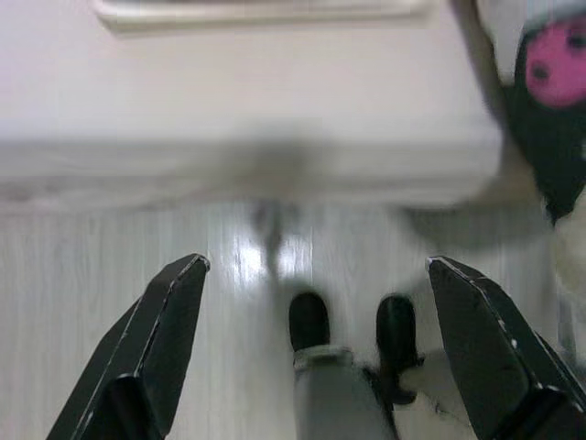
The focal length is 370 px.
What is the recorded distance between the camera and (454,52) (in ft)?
0.725

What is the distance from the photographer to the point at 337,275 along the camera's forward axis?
664mm

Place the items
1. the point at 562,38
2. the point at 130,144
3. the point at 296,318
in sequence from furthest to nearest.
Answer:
the point at 296,318 > the point at 130,144 > the point at 562,38

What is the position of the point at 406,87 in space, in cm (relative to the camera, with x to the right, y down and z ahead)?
(6.7, -7.7, 22.3)

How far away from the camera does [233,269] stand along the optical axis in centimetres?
66.8

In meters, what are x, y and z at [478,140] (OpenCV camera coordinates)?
(0.112, -0.046, 0.227)

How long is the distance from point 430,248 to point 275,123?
0.511m

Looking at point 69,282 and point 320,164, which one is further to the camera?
point 69,282

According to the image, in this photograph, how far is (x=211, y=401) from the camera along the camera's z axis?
0.656 metres

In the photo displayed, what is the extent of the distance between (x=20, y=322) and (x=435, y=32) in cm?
79.7

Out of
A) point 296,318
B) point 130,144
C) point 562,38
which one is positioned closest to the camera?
point 562,38

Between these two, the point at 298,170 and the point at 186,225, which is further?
the point at 186,225

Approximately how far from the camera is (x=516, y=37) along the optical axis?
0.205m

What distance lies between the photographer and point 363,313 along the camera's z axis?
659 mm

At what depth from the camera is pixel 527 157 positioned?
0.751 feet

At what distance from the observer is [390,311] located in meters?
0.654

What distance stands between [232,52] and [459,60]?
137 millimetres

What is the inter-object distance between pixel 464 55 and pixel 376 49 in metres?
0.052

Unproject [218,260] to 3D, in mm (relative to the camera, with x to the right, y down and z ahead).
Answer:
(-137, 80, 668)

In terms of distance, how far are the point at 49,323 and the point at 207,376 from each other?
0.992 feet

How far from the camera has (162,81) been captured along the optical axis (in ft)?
0.758

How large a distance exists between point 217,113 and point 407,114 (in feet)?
0.382

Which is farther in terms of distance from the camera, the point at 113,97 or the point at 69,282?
the point at 69,282
